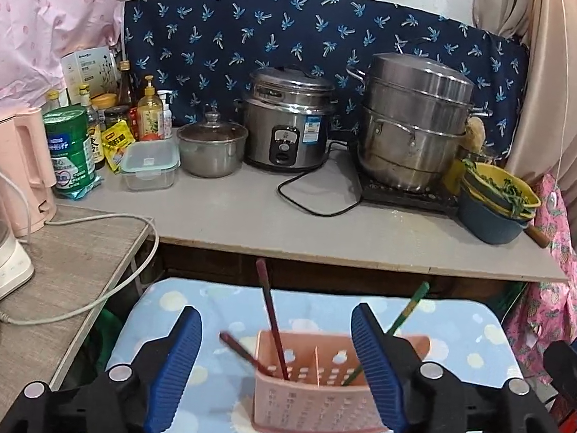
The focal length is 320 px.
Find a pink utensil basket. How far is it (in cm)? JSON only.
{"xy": [312, 405], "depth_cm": 28.0}
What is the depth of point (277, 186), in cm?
79.4
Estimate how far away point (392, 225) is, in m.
0.705
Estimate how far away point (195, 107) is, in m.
1.085
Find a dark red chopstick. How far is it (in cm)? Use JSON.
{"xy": [283, 365], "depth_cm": 31.0}
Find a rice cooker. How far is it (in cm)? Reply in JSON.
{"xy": [289, 106], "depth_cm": 74.5}
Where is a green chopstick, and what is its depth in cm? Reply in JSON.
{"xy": [423, 288], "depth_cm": 29.0}
